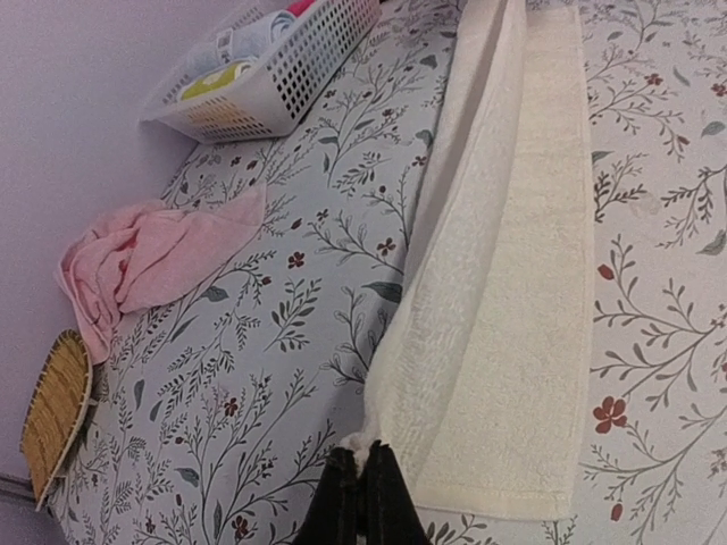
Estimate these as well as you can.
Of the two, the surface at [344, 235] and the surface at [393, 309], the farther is the surface at [344, 235].
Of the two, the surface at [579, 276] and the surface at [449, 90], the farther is the surface at [449, 90].
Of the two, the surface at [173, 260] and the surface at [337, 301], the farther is the surface at [173, 260].
